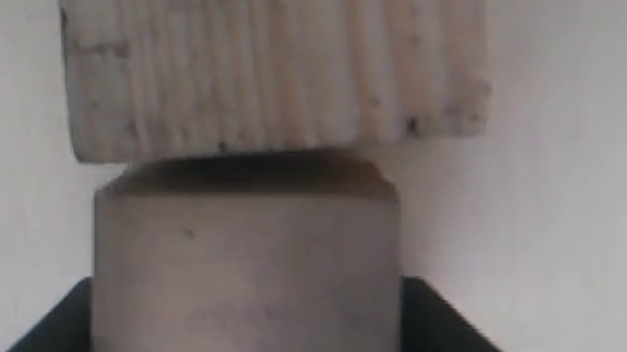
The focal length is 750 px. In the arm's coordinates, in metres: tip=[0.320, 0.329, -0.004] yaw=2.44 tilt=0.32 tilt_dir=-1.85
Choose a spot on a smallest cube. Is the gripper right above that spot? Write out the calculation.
Smallest cube: at (244, 328)
Where the gripper would land: (246, 323)
Gap right in the picture ≈ 0.004 m
Gap up in the picture ≈ 0.010 m
Picture right, in the arm's axes = (cos(yaw), sin(yaw)) = (cos(2.44), sin(2.44)) = (-0.764, 0.645)
Picture up, in the arm's axes = (-sin(yaw), cos(yaw)) = (-0.645, -0.764)
Move = gap right · picture right + gap up · picture up = 0.004 · (-0.764, 0.645) + 0.010 · (-0.645, -0.764) = (-0.010, -0.005) m
Goal = tip + move = (0.320, 0.329) + (-0.010, -0.005) = (0.310, 0.324) m
Distance to move = √((-0.010)² + (-0.005)²) = 0.011 m
Lined up (within 0.02 m)? 0.011 < 0.02, so yes
